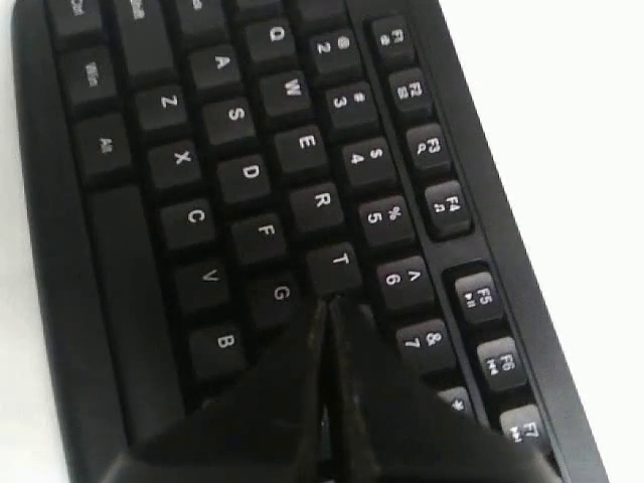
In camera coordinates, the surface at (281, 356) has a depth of 9 centimetres.
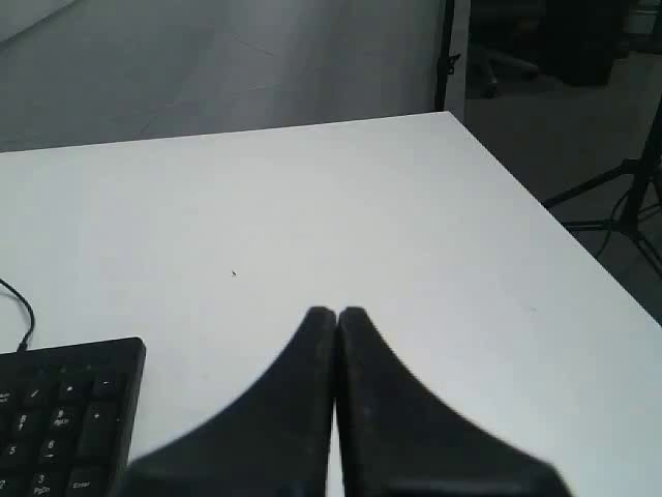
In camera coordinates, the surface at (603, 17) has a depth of 269 centimetres.
